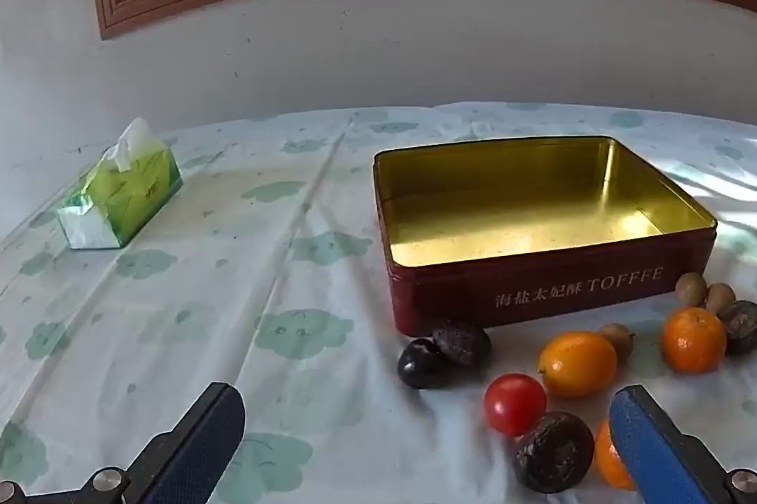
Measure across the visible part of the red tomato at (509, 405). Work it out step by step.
Actual size ≈ 3.0 cm
Edges: (491, 427), (534, 378)
Size in pixels = √((534 - 491)² + (427 - 378)²) = 65 px
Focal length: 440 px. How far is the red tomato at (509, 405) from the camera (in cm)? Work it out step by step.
Depth = focal length · actual size / size in pixels = 440 · 3.0 / 65 = 20.3 cm
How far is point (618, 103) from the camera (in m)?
0.723
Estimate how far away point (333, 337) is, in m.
0.262
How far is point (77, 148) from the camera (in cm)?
81.5
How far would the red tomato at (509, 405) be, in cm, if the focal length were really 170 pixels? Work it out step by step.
Depth = focal length · actual size / size in pixels = 170 · 3.0 / 65 = 7.8 cm
